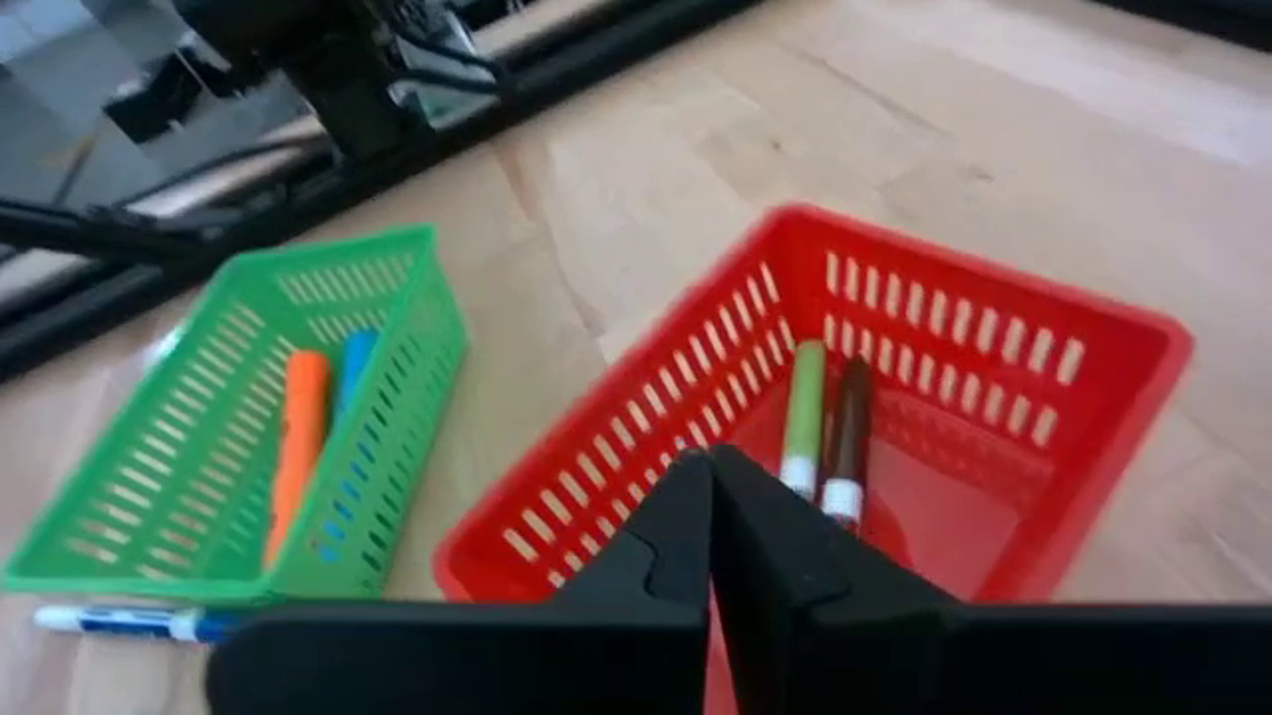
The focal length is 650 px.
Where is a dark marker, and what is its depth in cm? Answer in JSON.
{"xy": [849, 426], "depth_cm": 19.6}
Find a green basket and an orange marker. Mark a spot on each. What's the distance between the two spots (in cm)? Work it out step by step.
Green basket: pixel (241, 426), depth ≈ 27.0 cm
Orange marker: pixel (301, 447), depth ≈ 25.6 cm
Gap across the image ≈ 3.4 cm
Depth gap = 27.0 - 25.6 = 1.4 cm
Straight-line distance = sqrt(gap across the image^2 + depth gap^2) = sqrt(3.4^2 + 1.4^2) = 3.7 cm
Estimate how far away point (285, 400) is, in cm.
27.8
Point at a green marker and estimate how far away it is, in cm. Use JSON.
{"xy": [805, 416], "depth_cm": 20.1}
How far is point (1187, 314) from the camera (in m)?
0.199
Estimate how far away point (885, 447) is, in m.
0.199
